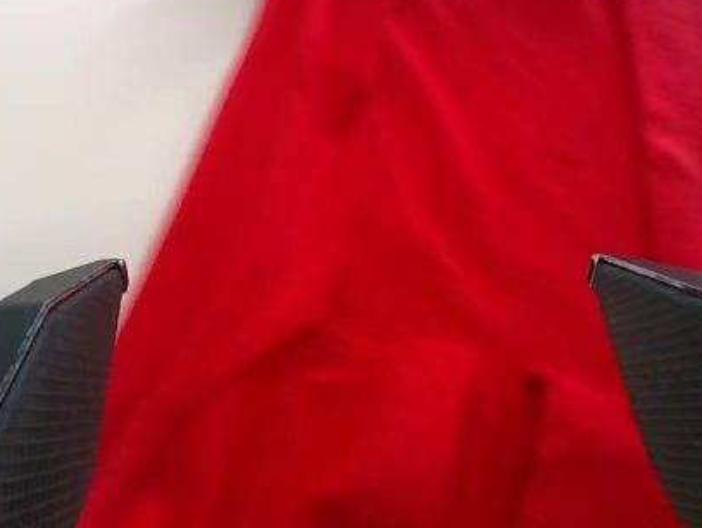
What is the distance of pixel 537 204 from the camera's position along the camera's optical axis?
0.777 ft

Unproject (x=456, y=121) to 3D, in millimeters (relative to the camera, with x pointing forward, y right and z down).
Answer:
(252, 38, -52)

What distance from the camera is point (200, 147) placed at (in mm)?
244

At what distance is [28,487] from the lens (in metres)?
0.064

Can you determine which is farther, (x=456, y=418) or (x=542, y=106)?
(x=542, y=106)

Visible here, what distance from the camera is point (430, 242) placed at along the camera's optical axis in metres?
0.223

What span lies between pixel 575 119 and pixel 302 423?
157 millimetres

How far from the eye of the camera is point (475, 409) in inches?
7.45

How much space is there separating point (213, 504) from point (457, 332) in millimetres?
84

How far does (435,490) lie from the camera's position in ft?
0.573

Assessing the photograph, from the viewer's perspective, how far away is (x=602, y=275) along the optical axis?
10.3 centimetres

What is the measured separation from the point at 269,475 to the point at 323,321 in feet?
0.156

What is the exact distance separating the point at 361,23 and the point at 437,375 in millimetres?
150

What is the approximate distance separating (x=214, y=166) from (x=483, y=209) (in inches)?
3.71

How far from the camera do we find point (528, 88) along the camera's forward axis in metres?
0.268

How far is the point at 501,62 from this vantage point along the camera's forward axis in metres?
0.275

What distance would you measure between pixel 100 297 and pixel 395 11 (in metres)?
0.213

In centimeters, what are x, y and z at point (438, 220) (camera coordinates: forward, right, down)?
(22.8, 2.9, -1.5)

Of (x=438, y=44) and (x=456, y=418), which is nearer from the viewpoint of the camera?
(x=456, y=418)

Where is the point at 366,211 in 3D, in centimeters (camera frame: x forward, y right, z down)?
(22.9, 0.5, -1.8)
